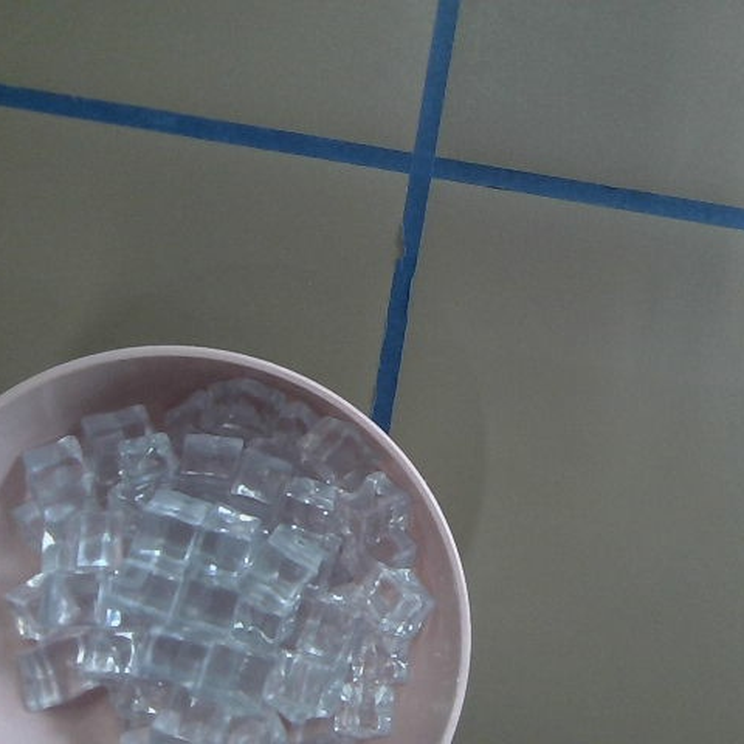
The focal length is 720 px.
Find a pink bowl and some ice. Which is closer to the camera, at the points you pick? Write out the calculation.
Pink bowl: at (41, 409), depth: about 25.7 cm
Ice: at (51, 678), depth: about 28.7 cm
Compare the depths: 25.7 < 28.7
Answer: pink bowl
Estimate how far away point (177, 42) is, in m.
0.333
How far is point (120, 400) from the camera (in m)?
0.285
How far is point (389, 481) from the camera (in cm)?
29.7
